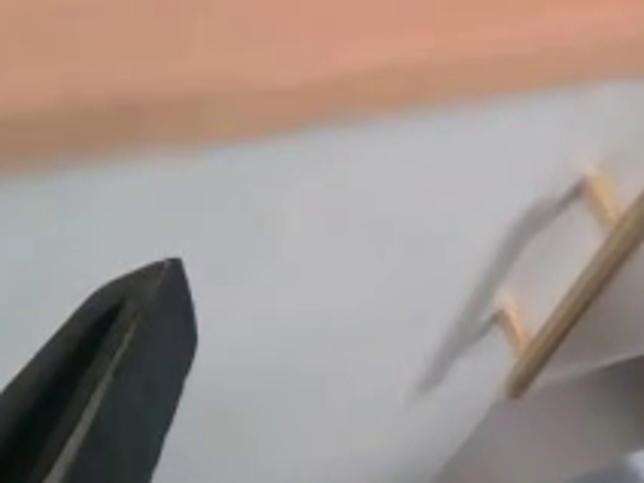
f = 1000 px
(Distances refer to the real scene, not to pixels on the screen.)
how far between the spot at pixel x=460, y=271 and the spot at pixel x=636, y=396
583 millimetres.
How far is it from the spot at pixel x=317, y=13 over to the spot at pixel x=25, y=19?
58 millimetres.
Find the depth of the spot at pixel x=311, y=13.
222 millimetres.
